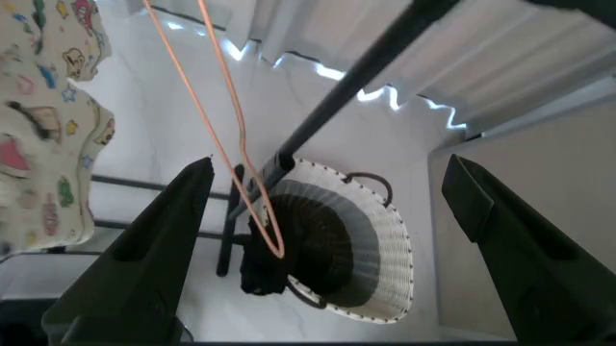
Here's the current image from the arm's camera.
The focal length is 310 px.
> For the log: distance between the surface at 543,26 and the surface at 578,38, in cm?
Approximately 14.2cm.
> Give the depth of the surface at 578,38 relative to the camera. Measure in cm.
Around 107.8cm.
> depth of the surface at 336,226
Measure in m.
Roughly 1.138m.
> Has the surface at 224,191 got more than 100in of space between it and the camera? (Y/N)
N
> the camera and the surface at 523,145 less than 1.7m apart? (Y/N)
Y
